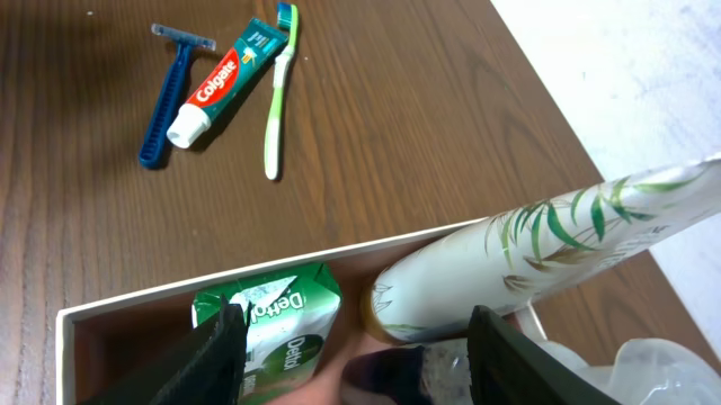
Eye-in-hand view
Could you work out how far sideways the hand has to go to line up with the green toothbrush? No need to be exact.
It's 6 centimetres left.
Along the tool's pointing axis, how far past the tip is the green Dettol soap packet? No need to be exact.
The green Dettol soap packet is 4 centimetres ahead.
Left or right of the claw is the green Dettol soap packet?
From what I can see, left.
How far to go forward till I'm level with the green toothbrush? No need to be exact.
Approx. 17 centimetres.
